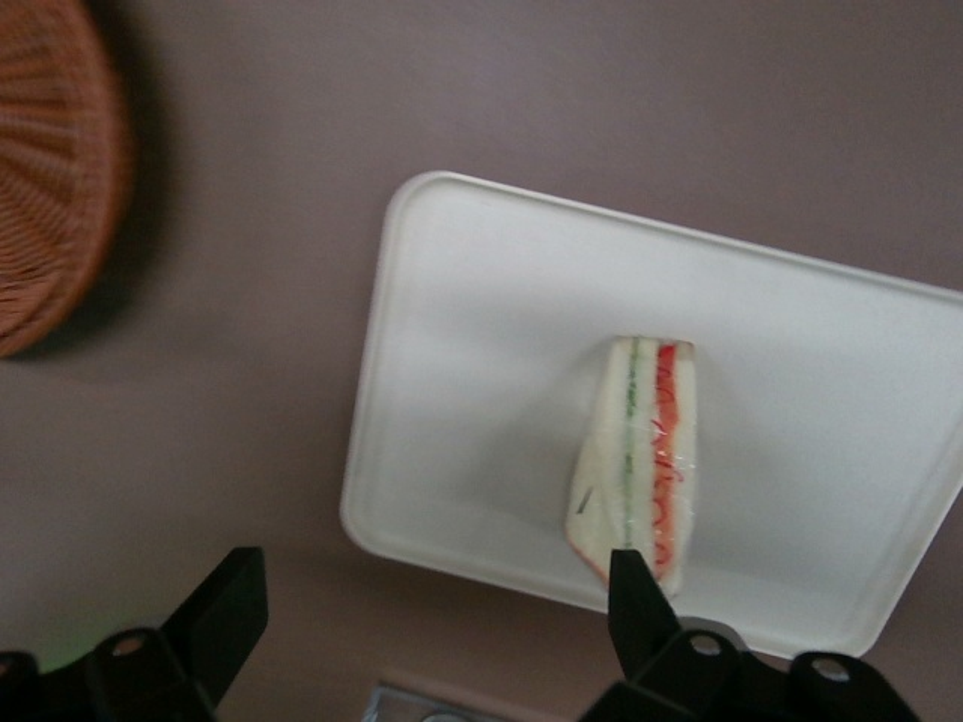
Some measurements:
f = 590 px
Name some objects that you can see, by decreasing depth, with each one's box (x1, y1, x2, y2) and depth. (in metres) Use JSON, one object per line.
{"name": "white plastic tray", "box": [342, 173, 963, 656], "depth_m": 0.350}
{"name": "brown wicker basket", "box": [0, 0, 131, 356], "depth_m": 0.349}
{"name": "clear plastic object", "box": [566, 337, 697, 596], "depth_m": 0.313}

